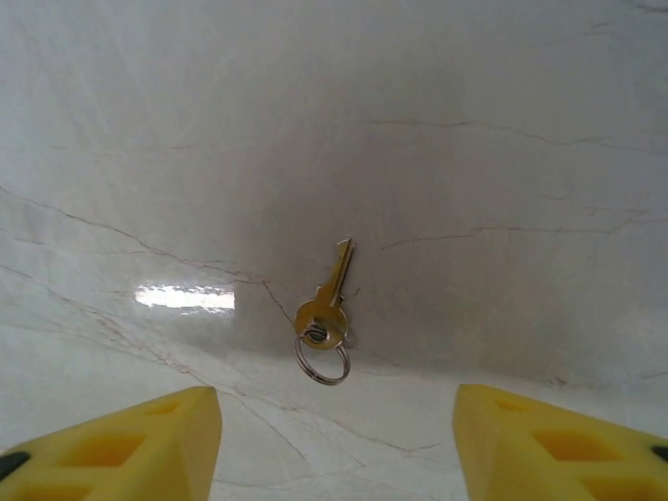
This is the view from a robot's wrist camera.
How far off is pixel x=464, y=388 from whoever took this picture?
0.086 meters.

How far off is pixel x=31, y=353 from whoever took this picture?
0.122 meters.

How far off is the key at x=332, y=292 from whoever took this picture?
0.102 meters.

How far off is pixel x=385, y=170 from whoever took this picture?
0.091 meters.

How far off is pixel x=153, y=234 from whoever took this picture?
0.104 meters.

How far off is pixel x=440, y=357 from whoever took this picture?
0.104 meters.

